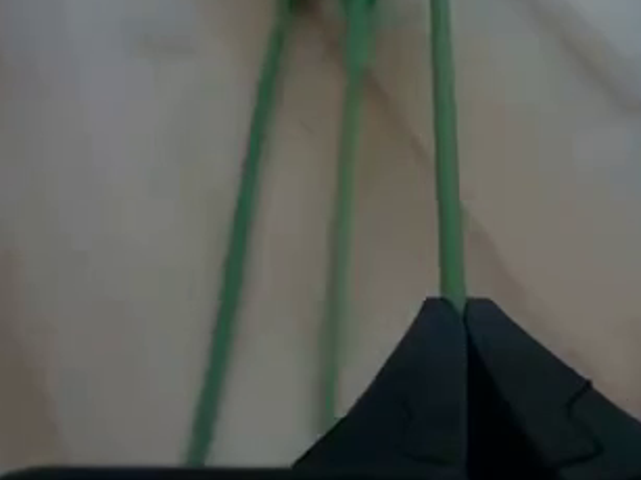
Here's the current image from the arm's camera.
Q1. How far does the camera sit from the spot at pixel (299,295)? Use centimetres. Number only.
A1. 19.2

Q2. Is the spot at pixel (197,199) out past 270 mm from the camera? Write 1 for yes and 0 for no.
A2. 0

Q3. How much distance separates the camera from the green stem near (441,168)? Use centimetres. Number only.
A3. 21.5

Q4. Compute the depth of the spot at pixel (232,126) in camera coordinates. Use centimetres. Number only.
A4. 23.0

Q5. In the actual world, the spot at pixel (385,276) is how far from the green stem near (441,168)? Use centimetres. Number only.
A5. 4.5

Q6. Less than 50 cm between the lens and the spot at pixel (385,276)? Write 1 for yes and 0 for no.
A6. 1

